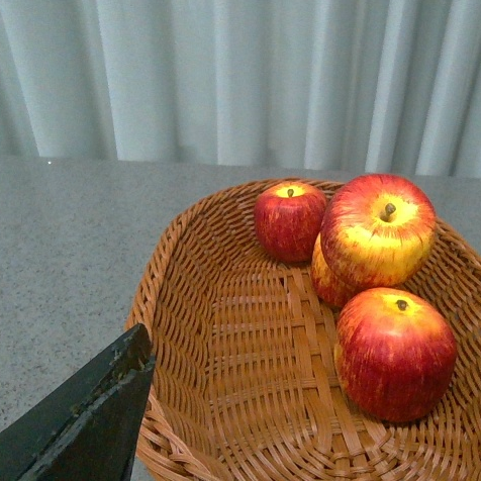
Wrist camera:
Operator: For alignment with the apple basket at x=215, y=329, how should the TCP move sideways and vertically in the tool frame, in cm? A rough figure will do. Don't use digits.
Robot: Left five centimetres, down fourteen centimetres
Operator: How far forward along the tool axis does the apple basket at x=215, y=329 sit relative to the gripper's fingertips, in cm? A rough figure will do. Don't use digits.
Robot: Fifteen centimetres
